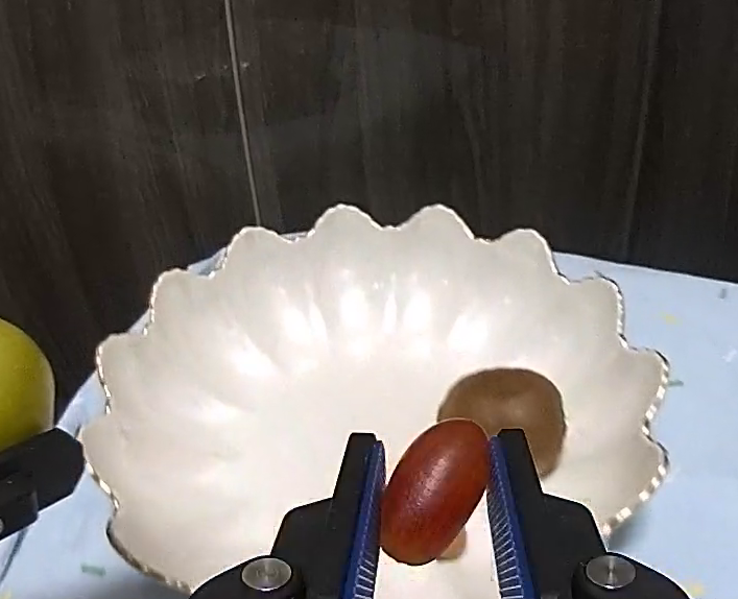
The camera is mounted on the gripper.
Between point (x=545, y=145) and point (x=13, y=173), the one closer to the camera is point (x=13, y=173).
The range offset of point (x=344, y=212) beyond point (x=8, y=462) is 28.1 centimetres.
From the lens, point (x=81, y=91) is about 48.3 centimetres away.
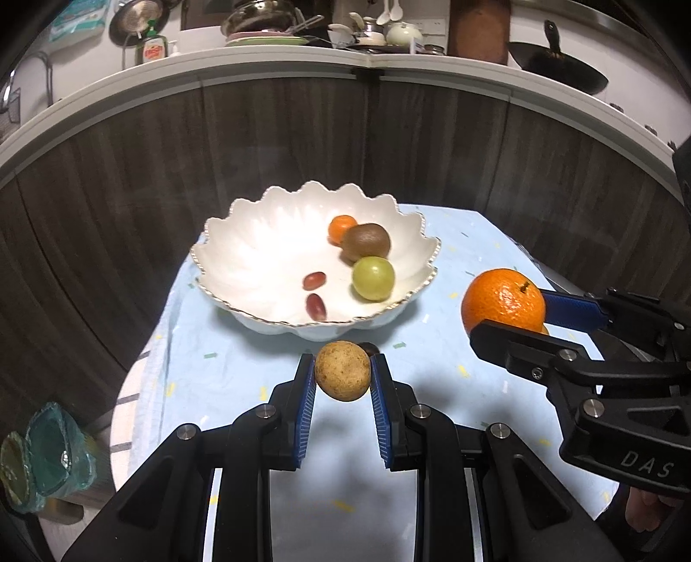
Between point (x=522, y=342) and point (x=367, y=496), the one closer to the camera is point (x=522, y=342).
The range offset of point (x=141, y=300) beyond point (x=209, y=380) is 24.5 centimetres.
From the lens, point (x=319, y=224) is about 39.7 centimetres away.
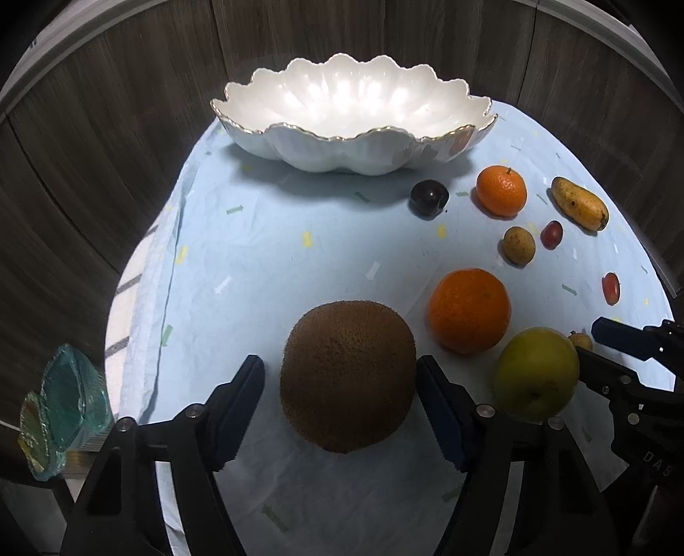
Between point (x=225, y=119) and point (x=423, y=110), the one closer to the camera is point (x=225, y=119).
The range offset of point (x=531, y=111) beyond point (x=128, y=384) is 22.1 centimetres.
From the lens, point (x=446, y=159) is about 17.6 centimetres away.
